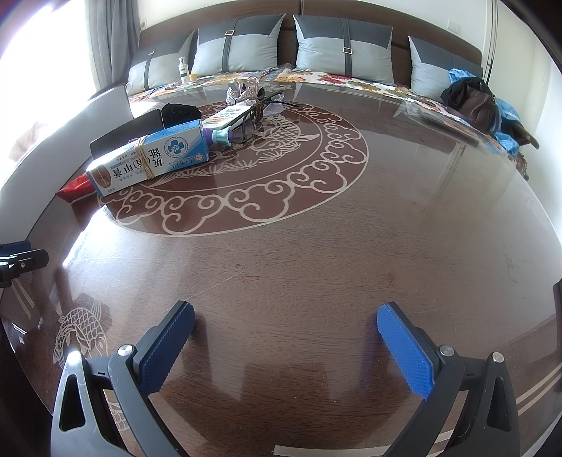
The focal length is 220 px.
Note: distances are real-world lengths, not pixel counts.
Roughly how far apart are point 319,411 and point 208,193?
17.3cm

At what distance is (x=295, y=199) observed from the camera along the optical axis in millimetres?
166

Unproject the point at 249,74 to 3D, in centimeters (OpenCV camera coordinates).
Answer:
(-18.1, -84.5, 84.9)

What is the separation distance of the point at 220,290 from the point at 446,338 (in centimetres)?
14.4

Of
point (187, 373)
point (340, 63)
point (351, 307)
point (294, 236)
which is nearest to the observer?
point (187, 373)

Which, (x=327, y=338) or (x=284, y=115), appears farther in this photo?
(x=284, y=115)

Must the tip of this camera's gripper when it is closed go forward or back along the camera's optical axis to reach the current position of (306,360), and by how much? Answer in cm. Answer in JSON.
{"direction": "back", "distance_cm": 3.2}

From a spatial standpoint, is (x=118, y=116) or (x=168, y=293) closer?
(x=168, y=293)

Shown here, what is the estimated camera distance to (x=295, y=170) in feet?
0.62

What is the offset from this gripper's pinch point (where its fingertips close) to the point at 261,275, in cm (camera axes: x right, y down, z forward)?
(-1.5, -1.6, -0.2)

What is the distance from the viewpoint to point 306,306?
4.53 inches

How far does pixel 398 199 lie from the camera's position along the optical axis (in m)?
0.17

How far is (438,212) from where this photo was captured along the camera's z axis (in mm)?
161

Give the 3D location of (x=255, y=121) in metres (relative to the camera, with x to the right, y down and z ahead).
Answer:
(-0.039, -0.157, 0.250)

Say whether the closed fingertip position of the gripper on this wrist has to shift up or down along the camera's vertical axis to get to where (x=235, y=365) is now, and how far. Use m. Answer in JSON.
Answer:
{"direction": "down", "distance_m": 0.026}

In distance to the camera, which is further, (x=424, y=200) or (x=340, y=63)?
(x=340, y=63)

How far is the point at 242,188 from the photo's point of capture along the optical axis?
17.5cm

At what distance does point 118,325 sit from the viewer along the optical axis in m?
0.10

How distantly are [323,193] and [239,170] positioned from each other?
0.08 m

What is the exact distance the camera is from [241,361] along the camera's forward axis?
0.316ft

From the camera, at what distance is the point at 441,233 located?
146 millimetres

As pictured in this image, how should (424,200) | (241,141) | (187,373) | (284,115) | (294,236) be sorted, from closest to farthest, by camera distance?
(187,373)
(294,236)
(424,200)
(241,141)
(284,115)

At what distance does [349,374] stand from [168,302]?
11.0 cm

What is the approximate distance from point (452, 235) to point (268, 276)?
0.516 feet

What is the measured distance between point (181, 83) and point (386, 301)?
4.515 ft

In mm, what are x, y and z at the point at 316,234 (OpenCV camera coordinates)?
(21, -5, 145)

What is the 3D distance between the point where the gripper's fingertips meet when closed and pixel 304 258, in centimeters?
2.8
